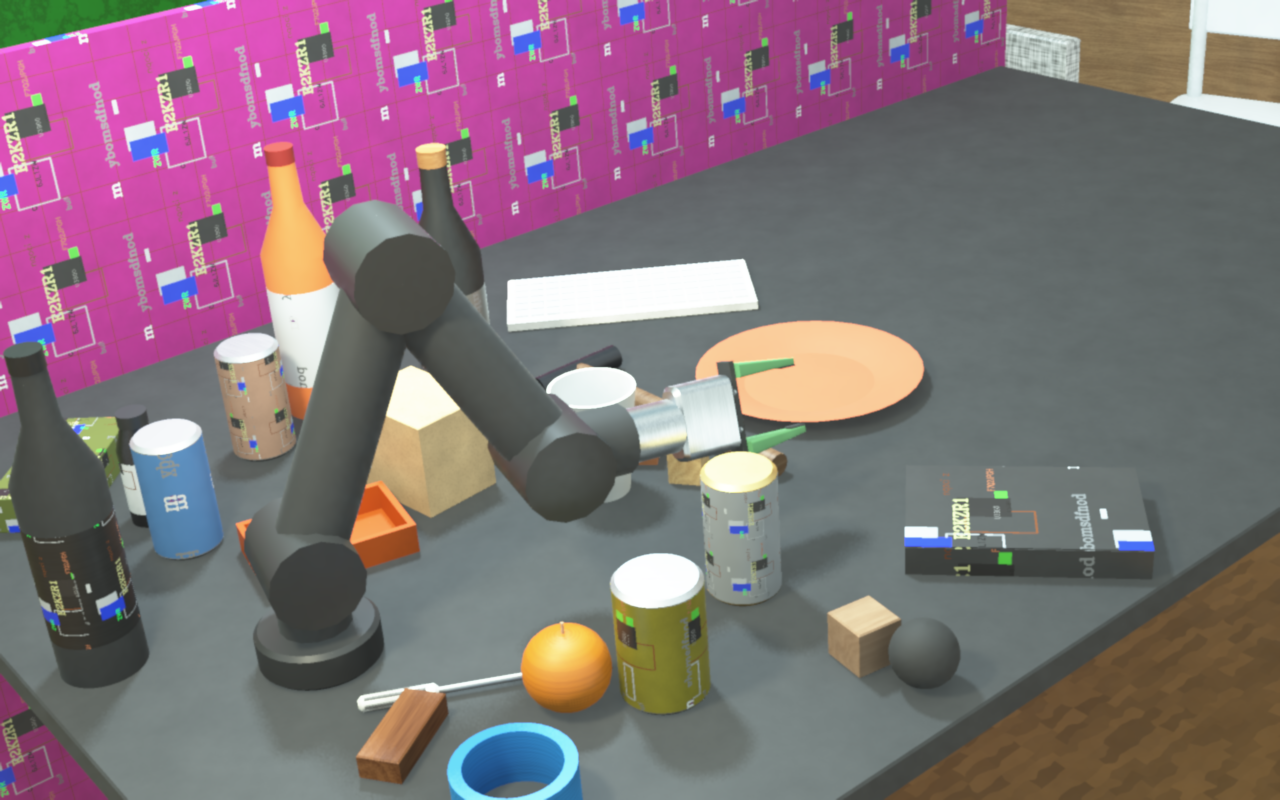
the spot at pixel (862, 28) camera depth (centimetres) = 261
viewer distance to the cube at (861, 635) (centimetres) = 135
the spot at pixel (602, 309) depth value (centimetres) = 202
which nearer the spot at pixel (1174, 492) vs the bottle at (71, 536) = bottle at (71, 536)
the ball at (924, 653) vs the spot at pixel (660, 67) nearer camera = ball at (924, 653)
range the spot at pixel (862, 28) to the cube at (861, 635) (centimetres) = 148
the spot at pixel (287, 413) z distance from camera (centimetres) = 177
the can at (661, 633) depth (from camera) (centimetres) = 130
